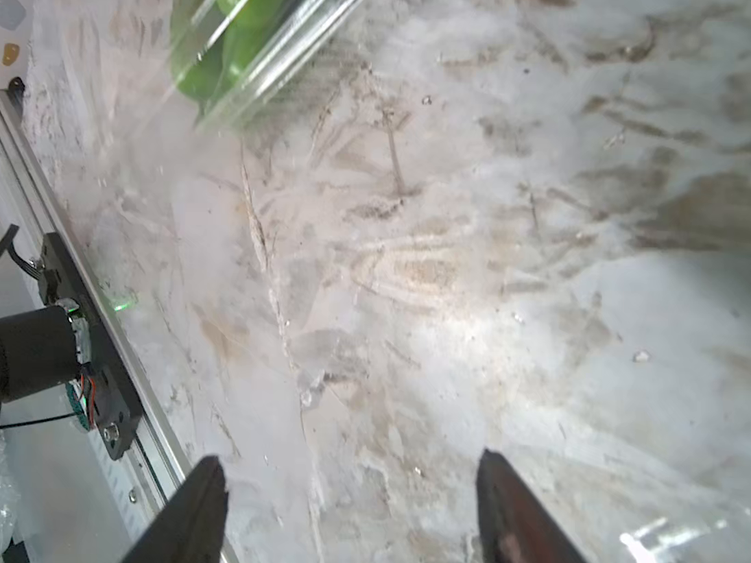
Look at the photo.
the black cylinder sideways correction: 25 centimetres left.
